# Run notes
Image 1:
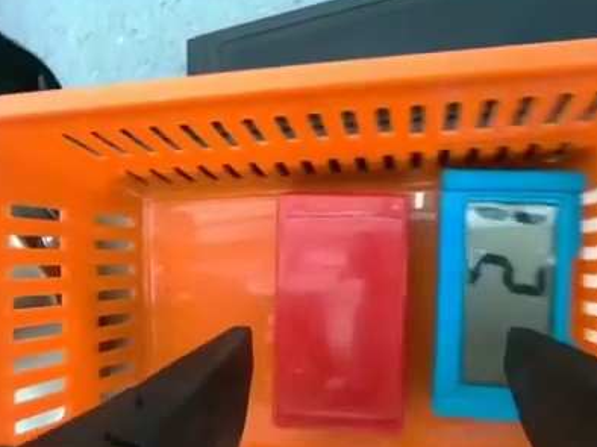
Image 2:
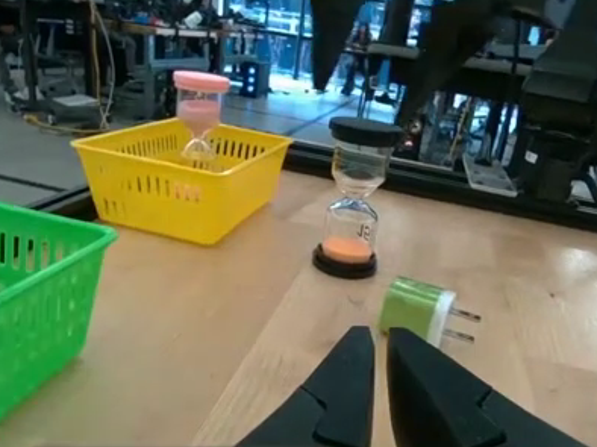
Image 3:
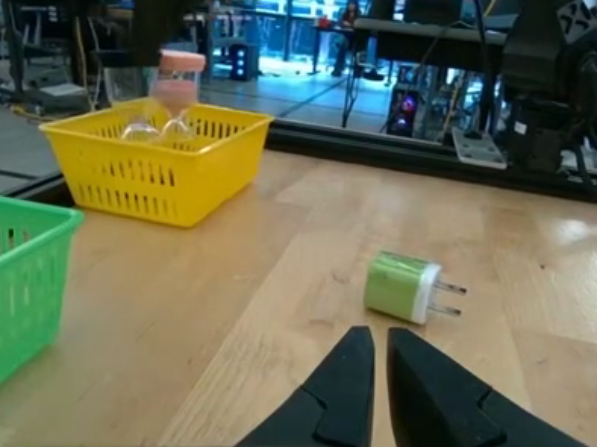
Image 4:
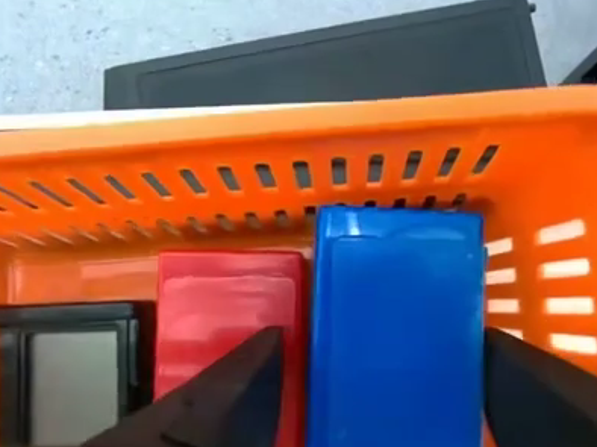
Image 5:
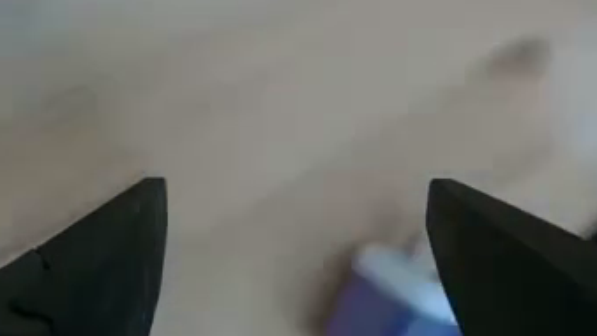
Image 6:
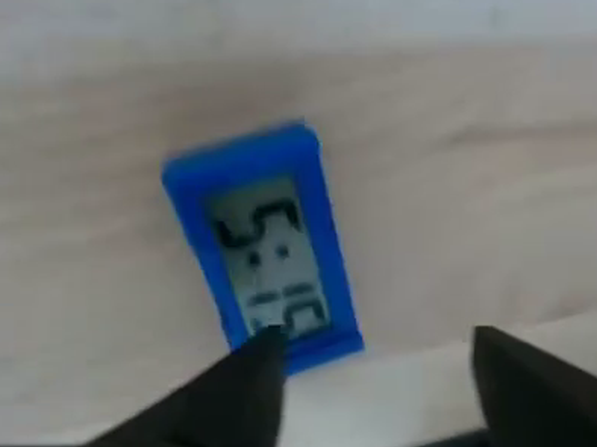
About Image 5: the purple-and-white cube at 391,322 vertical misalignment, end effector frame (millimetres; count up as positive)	-48
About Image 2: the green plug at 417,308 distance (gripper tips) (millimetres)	148
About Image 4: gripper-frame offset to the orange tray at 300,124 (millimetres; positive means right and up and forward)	[-15, +49, -18]
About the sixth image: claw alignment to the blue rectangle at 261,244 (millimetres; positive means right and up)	[-26, +20]
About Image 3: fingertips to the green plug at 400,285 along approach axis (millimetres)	135
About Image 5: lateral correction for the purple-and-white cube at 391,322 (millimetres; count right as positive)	+28
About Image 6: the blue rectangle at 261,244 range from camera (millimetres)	110
